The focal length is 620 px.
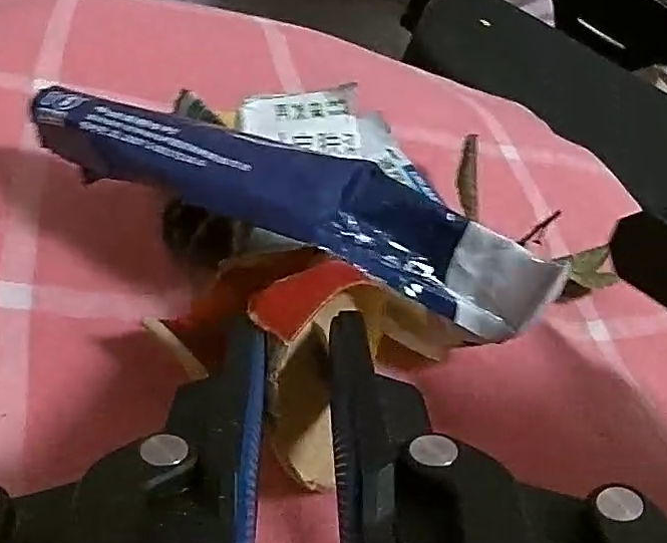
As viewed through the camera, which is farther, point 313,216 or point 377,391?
point 313,216

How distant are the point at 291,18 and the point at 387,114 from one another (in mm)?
831

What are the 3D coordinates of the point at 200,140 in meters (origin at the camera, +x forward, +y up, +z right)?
(0.148, 0.032, -0.033)

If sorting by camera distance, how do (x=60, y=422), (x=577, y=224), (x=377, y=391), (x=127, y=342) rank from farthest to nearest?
(x=577, y=224) → (x=127, y=342) → (x=60, y=422) → (x=377, y=391)

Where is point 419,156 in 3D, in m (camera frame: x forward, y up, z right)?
(0.265, 0.050, 0.038)

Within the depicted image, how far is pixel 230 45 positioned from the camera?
0.926 ft

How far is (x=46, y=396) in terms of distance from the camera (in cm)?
13.3

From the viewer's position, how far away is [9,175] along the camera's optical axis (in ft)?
0.579

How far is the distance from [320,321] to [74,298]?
7.5cm

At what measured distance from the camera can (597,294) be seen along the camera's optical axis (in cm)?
24.9

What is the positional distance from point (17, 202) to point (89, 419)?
0.078 metres

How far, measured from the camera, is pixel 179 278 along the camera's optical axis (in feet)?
0.573

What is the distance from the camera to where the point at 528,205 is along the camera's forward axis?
0.891ft

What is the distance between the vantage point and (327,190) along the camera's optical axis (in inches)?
5.81

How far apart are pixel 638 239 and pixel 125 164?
0.131 m

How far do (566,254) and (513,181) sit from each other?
1.76 inches

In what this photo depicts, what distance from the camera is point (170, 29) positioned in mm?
276

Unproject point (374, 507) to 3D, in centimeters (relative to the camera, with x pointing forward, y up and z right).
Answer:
(7.7, -3.1, 0.6)

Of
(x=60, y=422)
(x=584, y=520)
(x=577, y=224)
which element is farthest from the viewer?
(x=577, y=224)

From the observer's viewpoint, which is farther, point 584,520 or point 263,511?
point 263,511

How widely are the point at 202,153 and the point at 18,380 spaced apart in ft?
0.236

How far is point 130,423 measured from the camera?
0.451ft

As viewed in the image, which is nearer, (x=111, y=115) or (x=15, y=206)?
(x=111, y=115)
